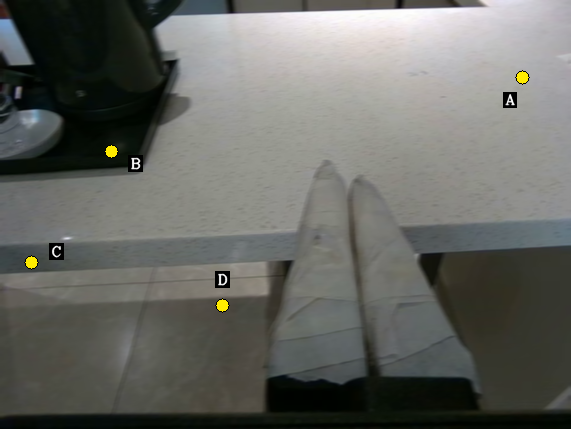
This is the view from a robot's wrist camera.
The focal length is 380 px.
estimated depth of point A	19.5 in
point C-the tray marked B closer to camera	Point C
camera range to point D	48.6 in
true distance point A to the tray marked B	20.8 in
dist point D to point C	36.2 in
